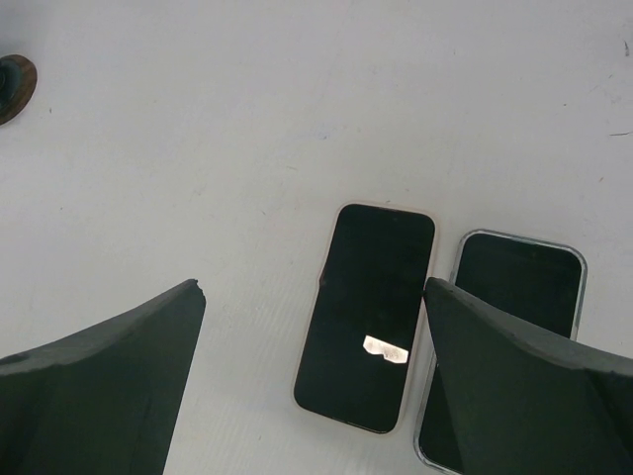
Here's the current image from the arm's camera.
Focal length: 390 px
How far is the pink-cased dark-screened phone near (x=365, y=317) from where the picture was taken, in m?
around 0.26 meters

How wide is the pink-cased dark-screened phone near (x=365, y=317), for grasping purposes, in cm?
around 7 centimeters

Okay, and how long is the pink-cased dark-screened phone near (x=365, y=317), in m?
around 0.14 meters

